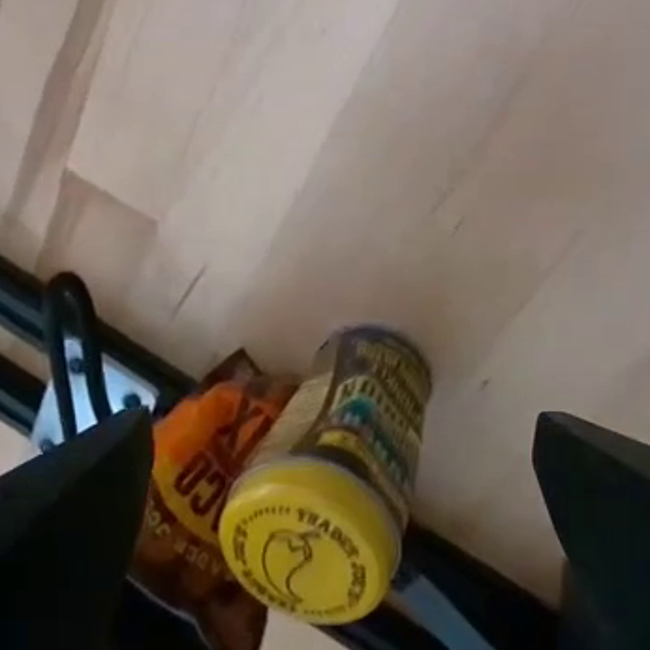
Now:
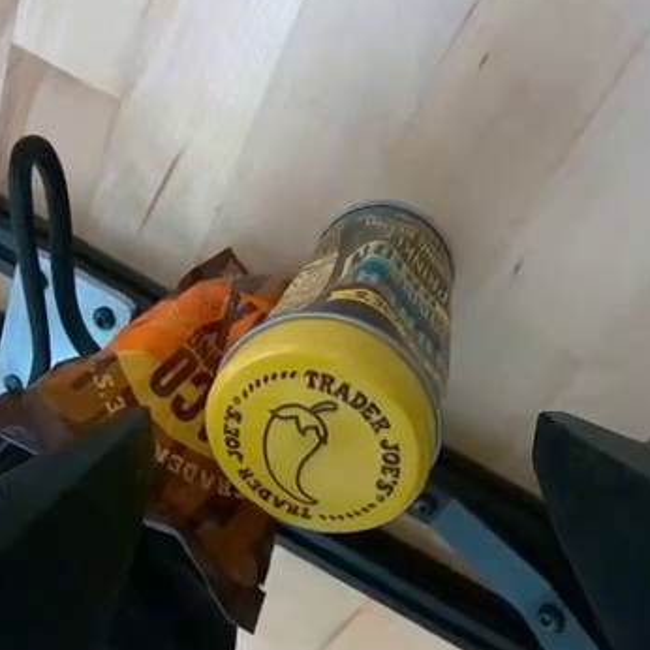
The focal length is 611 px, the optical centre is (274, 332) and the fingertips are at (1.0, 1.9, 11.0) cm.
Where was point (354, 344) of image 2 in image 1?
[335, 489]
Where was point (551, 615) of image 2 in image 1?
out of view
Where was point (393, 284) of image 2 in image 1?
[372, 422]
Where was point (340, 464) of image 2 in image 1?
[321, 576]
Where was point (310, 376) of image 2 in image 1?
[300, 513]
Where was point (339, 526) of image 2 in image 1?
[318, 619]
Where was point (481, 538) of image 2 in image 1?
[441, 607]
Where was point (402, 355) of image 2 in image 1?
[373, 497]
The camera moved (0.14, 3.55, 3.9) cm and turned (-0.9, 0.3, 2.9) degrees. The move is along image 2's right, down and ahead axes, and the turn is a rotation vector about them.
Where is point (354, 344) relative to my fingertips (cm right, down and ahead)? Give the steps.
In image 1: (335, 489)
Lens distortion: small
Without the rotation = (335, 489) rotated by (0.9, -0.3, -2.9) degrees = (339, 476)
Parallax in y = 476 - 344 = 132 px
Pixels from centre = 476 - 332 = 144 px
Depth = (focal length * move down - pixels from centre * move ahead) / parallax = (611 * 3.55 - 144 * 3.9) / 132 = (2169.05 - 561.6) / 132 = 1607.45 / 132 = 12.2 cm
Right of the camera = (x - centre x) * depth / focal length = (354 - 274) * 12.2 / 611 = 1.6 cm
Down from the camera = (y - centre y) * depth / focal length = (344 - 332) * 12.2 / 611 = 0.2 cm
From the fingertips = (right, down, depth) - fingertips = (1.6, 0.2, 12.2) - (1.0, 1.9, 11.0) = (0.6, -1.7, 1.2) cm
If I closed now, would that point be between the fingertips? no
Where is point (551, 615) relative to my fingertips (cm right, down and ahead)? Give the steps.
In image 1: out of view, so can't triangulate
Depth ≈ 20.8 cm
Right of the camera = (x - centre x) * depth / focal length = (551 - 274) * 20.8 / 611 = 9.4 cm
Down from the camera = (y - centre y) * depth / focal length = (615 - 332) * 20.8 / 611 = 9.6 cm
From the fingertips = (right, down, depth) - fingertips = (9.4, 9.6, 20.8) - (1.0, 1.9, 11.0) = (8.4, 7.7, 9.8) cm
If I closed now, would that point be between the fingertips? no
